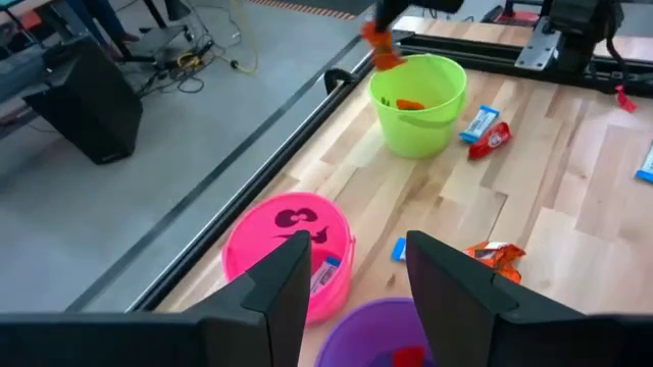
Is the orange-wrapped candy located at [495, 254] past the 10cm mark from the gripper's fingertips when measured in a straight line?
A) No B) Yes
B
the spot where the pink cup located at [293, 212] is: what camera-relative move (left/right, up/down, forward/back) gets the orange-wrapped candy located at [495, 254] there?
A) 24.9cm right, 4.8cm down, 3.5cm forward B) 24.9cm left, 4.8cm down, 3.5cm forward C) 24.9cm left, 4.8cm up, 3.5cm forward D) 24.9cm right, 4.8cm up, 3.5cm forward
C
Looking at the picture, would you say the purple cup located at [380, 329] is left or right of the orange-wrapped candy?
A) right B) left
B
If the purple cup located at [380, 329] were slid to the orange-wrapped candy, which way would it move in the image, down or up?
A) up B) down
A
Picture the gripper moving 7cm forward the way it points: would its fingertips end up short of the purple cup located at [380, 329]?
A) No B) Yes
B
